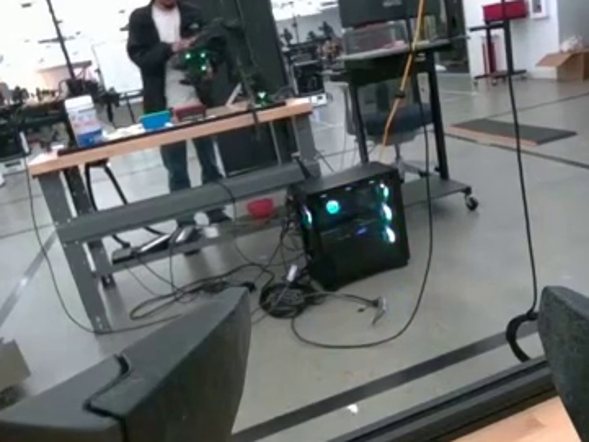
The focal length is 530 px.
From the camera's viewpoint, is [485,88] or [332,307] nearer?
[332,307]

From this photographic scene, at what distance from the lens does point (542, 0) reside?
180.35 inches

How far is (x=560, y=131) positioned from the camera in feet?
11.769

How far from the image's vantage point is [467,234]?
2450mm

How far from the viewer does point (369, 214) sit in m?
2.252

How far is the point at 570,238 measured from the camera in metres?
2.161

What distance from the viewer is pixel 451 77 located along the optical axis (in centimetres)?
552.1

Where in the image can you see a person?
(167,53)

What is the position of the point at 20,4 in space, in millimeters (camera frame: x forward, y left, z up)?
(4023, 1997, 1594)

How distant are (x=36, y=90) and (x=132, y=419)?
4671 mm

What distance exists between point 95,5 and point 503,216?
3.140 metres

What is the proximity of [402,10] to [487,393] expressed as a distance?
223.4cm

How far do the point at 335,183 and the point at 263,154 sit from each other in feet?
1.785

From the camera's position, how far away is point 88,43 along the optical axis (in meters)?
3.905

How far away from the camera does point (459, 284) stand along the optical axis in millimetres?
2055

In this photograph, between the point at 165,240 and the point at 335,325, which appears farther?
the point at 165,240

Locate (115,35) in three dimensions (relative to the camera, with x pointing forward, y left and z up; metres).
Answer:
(3.918, 1.285, 1.346)

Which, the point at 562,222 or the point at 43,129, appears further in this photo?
the point at 43,129
